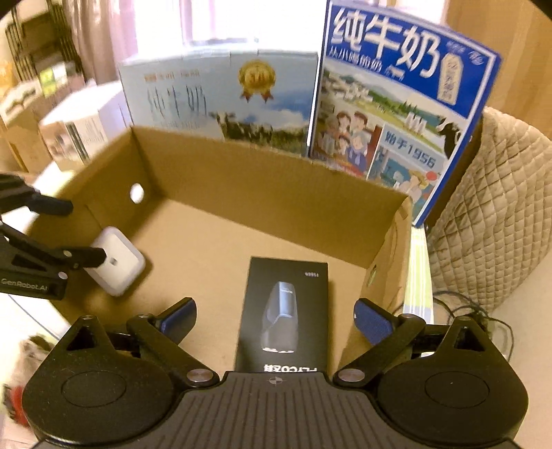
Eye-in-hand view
Q1. From the camera, how far is the open cardboard box @ (276, 187)? [inches] Just the number.
A1. 10.2

Q2. Which of the point at (276, 420) and the black shaver box @ (285, 314) is at the front, depth-wise?
A2. point at (276, 420)

Q3. Is the point at (267, 176) farther from the camera than the point at (370, 116), or is it the other way around?
A3. point at (370, 116)

Q4. distance from camera to the point at (290, 239)? [inches] Just the number.
A4. 12.5

Q5. quick check: the point at (183, 102) or the point at (446, 50) closer to cam?
A5. point at (446, 50)

Q6. Compute the norm of the vector from the black shaver box @ (285, 314) to the open cardboard box @ (276, 187). [inches] Just the number.
A6. 5.0

Q7. Any idea how far the point at (290, 239) is from the point at (176, 141)? [inches] Just the number.
A7. 7.1

Q8. how about the point at (176, 141), is it farther than 6 in from the camera
A8. Yes

